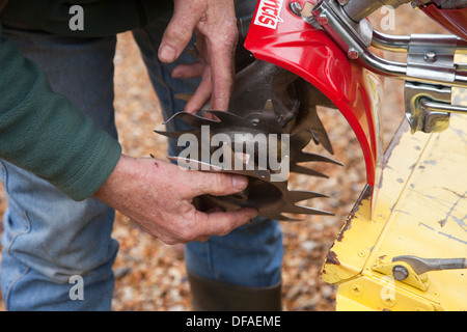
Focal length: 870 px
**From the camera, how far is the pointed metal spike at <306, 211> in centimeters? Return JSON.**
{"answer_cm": 99.6}

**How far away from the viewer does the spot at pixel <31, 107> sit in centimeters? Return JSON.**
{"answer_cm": 87.1}

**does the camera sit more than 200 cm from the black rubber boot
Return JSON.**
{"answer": false}

